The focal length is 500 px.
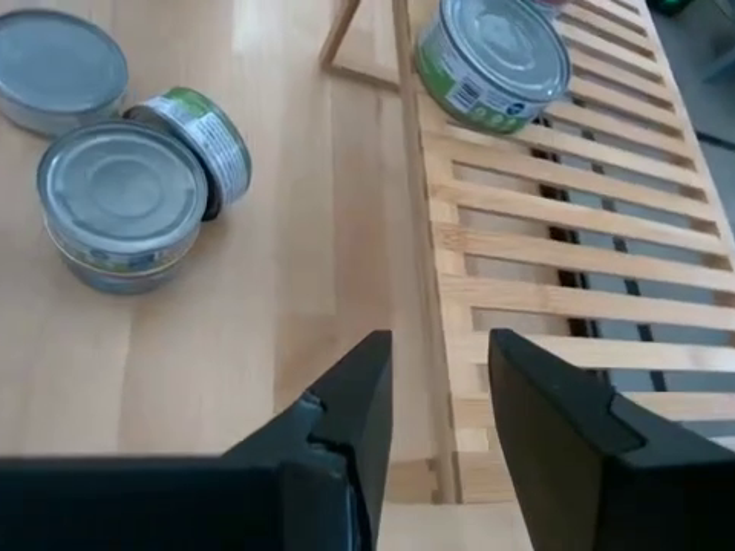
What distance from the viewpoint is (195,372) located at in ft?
1.096

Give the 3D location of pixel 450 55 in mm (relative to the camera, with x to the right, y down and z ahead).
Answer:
(43, -112, 253)

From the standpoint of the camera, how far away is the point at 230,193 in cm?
32.7

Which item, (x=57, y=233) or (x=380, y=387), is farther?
(x=57, y=233)

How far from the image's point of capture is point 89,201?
275 millimetres

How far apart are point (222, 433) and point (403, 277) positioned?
0.191 m

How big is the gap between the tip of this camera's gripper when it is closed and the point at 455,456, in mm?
109

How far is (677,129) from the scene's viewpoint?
373mm

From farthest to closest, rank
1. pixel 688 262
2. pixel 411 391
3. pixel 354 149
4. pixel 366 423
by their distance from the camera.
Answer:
1. pixel 354 149
2. pixel 411 391
3. pixel 688 262
4. pixel 366 423

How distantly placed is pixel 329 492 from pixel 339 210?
38.2 cm

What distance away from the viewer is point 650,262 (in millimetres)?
299

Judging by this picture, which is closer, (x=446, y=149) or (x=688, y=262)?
(x=446, y=149)

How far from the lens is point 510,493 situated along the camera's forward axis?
0.203 m

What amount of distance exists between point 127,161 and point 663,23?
123.95 inches

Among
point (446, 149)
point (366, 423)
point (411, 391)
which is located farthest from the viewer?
point (411, 391)

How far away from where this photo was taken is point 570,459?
0.222 ft

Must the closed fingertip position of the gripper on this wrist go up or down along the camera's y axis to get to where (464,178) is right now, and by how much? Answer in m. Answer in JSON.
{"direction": "up", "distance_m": 0.073}

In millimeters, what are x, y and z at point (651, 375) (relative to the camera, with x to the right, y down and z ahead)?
(157, 55, 269)

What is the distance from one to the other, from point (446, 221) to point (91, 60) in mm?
282

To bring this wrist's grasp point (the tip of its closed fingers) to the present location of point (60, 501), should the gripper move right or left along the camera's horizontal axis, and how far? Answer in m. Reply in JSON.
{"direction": "left", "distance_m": 0.037}

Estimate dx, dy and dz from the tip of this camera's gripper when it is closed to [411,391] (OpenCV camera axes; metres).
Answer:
(0.020, 0.071, 0.282)

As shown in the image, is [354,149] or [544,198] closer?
[544,198]

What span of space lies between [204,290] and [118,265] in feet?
0.263

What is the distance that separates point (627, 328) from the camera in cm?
27.4

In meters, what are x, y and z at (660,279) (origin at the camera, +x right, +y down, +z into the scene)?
(0.179, 0.002, 0.298)

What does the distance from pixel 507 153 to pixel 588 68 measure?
5.23 inches

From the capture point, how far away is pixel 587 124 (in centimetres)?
32.6
